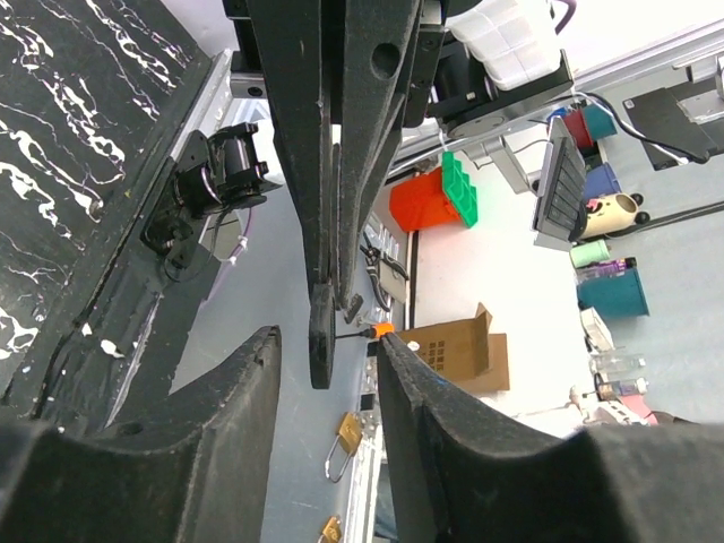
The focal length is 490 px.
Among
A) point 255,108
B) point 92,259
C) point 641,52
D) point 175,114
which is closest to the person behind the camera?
point 92,259

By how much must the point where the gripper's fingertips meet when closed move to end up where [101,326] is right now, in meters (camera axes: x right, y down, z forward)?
(-0.257, 0.037, 0.336)

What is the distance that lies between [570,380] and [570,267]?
0.650 m

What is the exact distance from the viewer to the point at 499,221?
306.7 cm

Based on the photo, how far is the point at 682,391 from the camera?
2.250 m

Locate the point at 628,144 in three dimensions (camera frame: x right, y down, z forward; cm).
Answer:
(168.4, -80.6, 318.5)

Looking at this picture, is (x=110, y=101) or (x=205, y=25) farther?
(x=205, y=25)

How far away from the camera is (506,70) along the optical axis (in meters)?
0.421

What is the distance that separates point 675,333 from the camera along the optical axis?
2408mm

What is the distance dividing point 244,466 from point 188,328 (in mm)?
528

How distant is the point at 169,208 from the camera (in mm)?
587

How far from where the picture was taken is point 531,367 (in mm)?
2406

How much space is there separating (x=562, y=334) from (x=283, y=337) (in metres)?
2.043

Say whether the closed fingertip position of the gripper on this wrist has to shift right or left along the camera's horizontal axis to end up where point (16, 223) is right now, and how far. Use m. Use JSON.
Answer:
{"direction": "left", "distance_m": 0.311}

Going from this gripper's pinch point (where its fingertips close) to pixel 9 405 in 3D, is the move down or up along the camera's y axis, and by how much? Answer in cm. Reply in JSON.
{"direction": "down", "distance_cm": 9.6}

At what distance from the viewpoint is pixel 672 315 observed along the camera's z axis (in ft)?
8.077

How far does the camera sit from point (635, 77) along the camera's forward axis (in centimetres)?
73.1

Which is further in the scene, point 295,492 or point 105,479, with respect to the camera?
point 295,492

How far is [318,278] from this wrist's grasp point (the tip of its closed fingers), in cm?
2.0

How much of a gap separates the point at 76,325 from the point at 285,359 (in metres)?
0.317

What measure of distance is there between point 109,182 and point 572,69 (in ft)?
2.191

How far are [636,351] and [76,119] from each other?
8.508 feet

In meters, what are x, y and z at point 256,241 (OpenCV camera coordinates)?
(-0.160, -0.045, 0.728)

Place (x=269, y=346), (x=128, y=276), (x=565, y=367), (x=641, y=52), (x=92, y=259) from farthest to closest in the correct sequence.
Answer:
1. (x=565, y=367)
2. (x=641, y=52)
3. (x=128, y=276)
4. (x=92, y=259)
5. (x=269, y=346)

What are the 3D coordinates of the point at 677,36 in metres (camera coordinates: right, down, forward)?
(0.426, -0.318, 0.683)

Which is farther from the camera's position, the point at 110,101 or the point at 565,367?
the point at 565,367

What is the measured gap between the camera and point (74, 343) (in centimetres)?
45.7
